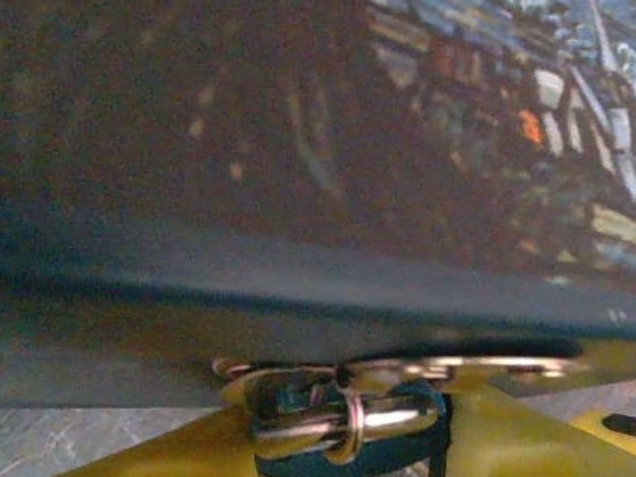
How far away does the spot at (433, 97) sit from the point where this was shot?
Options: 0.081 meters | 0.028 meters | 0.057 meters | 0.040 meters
0.057 meters
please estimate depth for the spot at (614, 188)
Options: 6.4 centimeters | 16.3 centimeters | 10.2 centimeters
6.4 centimeters
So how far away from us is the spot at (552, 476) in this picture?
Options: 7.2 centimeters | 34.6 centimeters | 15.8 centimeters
7.2 centimeters
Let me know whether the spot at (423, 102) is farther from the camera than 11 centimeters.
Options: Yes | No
No
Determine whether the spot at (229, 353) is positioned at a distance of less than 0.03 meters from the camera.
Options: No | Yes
No
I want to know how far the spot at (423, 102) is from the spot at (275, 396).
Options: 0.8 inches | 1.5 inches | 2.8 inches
1.5 inches
